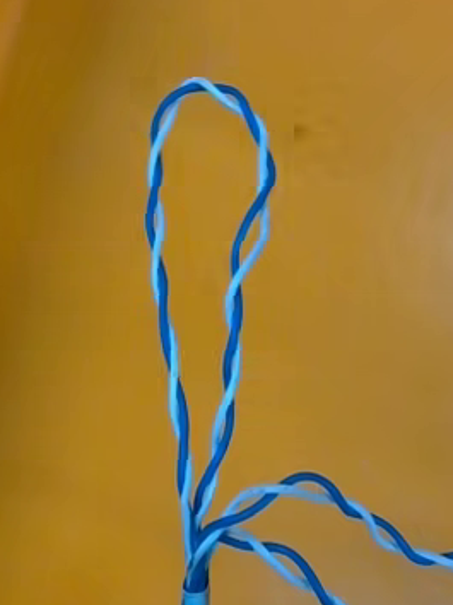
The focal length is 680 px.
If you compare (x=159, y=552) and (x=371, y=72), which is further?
(x=159, y=552)

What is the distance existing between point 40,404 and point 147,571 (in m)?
0.06

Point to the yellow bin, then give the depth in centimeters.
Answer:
[416,26], 17.8 centimeters

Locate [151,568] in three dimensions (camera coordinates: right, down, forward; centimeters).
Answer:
(-2.4, 8.4, 20.7)

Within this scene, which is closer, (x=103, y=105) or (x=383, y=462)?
(x=103, y=105)

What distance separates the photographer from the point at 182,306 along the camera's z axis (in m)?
0.19

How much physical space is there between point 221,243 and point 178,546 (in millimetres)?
95

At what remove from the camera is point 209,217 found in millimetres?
185

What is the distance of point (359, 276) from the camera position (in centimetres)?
19.0

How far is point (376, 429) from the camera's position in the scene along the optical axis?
0.655 ft

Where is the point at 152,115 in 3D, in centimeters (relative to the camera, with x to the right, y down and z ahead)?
(-1.9, -4.9, 17.9)

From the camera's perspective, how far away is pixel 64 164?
180 millimetres

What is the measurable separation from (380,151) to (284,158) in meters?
0.03

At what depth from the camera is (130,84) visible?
0.18m

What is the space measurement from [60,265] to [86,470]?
6.2cm

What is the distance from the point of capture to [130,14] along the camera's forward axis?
17.4 centimetres

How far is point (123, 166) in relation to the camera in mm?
181

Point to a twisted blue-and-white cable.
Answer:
(197, 556)
